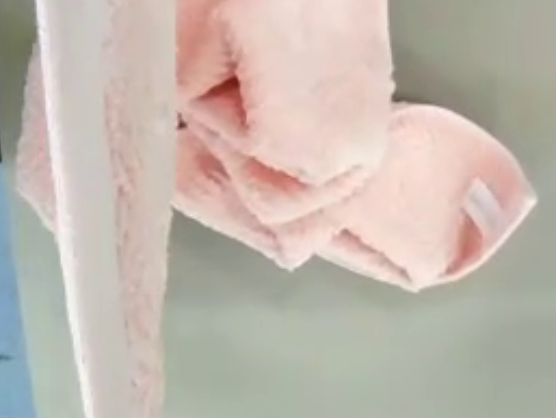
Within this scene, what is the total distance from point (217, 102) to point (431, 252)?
6.84 inches

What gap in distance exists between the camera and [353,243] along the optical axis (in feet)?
1.759

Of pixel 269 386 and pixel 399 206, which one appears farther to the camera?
pixel 269 386

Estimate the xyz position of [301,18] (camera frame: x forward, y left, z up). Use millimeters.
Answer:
(455, -14, 112)

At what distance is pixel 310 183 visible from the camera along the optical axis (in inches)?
17.71

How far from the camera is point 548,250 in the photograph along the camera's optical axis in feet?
1.752

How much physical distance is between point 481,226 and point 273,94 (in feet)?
0.580

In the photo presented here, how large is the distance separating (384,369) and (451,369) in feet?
0.168

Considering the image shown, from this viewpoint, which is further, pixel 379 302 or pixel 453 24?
pixel 379 302

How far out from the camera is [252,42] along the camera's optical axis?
0.432m

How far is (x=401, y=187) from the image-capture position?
1.683 ft

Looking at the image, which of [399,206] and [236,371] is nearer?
[399,206]

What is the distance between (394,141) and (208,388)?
25.9 cm

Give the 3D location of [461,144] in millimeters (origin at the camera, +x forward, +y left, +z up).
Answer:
(511, -122, 44)

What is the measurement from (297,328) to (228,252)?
0.078 metres

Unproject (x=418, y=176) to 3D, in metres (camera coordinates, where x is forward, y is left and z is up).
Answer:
(0.517, -0.093, 0.022)

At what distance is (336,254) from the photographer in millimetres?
542

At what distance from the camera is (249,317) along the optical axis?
60.2cm

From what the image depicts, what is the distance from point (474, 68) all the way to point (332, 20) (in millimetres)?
111

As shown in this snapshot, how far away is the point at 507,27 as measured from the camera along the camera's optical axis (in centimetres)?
51.1

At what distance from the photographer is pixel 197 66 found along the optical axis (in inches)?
18.91
